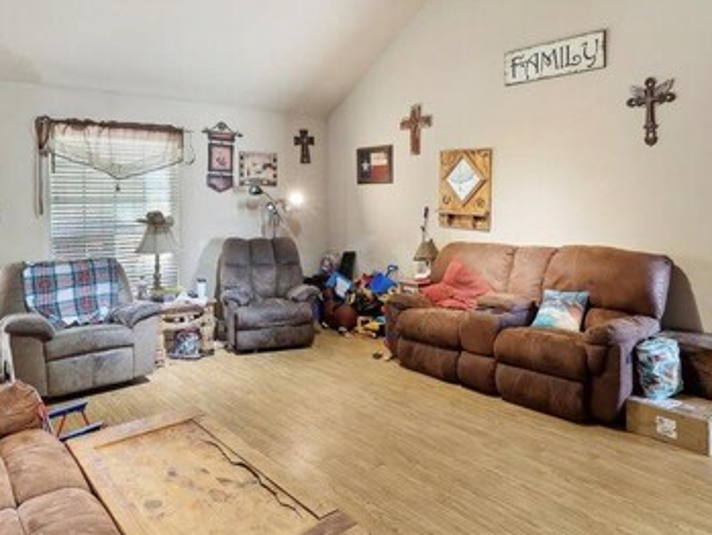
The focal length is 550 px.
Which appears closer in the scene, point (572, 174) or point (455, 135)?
point (572, 174)

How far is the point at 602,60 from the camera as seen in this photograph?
400 cm

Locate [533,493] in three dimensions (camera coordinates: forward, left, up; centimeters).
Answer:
(277, -83, -104)

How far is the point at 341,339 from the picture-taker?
5.52m

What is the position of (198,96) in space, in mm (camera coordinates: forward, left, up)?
(5396, 1604, 1747)

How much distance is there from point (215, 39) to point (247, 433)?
10.8ft

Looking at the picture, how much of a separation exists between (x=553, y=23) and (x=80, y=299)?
14.4 feet

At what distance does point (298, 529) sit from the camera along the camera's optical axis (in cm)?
169

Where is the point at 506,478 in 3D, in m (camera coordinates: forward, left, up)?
(2.91, -0.74, -1.03)

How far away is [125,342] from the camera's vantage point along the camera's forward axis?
4.13m

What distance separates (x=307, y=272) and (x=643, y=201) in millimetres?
3762

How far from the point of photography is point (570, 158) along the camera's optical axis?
4303mm

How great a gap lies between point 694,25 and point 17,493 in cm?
440

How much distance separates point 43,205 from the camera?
4.65 meters

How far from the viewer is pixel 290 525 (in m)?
1.71

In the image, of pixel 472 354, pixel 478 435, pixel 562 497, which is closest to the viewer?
pixel 562 497

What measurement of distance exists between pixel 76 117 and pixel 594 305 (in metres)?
4.55

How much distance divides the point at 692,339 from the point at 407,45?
364 cm

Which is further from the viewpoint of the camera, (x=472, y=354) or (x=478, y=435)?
(x=472, y=354)

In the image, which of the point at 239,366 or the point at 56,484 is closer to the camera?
the point at 56,484

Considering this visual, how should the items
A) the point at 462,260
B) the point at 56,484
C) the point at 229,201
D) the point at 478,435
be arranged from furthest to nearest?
the point at 229,201
the point at 462,260
the point at 478,435
the point at 56,484

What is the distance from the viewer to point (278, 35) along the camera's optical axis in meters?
4.85

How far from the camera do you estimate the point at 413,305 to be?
15.1 feet
